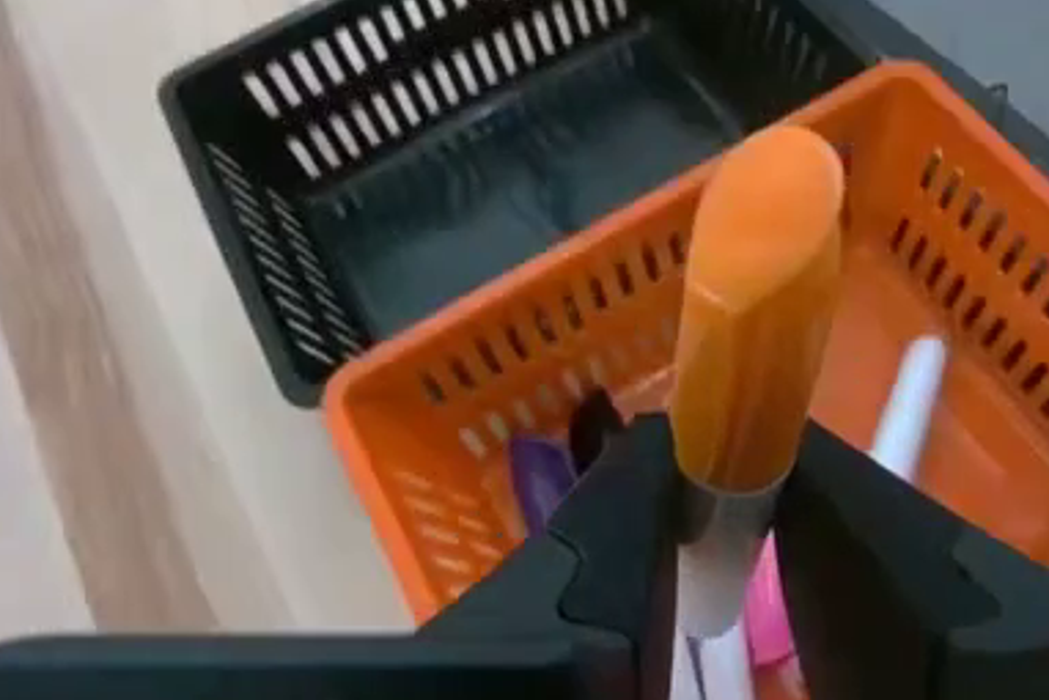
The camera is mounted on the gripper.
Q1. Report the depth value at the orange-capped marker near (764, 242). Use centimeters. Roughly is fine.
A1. 7 cm

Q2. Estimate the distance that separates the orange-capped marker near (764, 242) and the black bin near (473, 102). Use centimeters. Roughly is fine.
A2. 23 cm

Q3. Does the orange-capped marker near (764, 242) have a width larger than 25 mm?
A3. no

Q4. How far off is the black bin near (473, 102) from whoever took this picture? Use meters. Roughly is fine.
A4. 0.28 m

